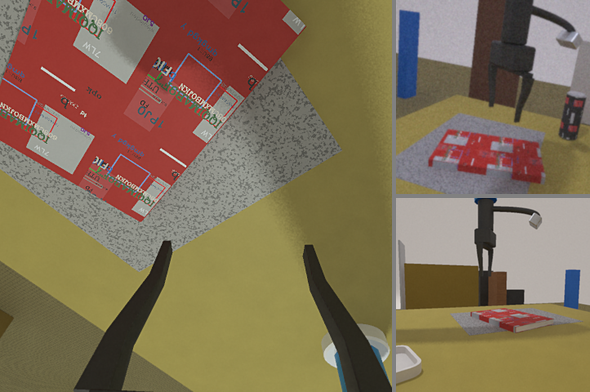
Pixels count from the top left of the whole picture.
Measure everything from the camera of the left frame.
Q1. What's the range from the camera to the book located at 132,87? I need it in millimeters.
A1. 257

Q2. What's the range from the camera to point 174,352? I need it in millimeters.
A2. 513

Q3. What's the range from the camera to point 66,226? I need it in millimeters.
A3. 379

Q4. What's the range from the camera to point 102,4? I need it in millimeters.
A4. 227

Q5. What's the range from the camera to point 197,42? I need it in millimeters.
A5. 231

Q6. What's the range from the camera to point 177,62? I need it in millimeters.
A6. 241

